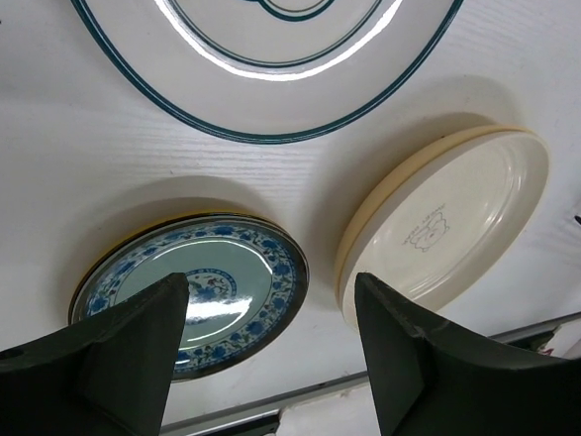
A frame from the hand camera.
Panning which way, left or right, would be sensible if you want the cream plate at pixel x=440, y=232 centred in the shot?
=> Right
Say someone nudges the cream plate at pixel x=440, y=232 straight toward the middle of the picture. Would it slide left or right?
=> Left
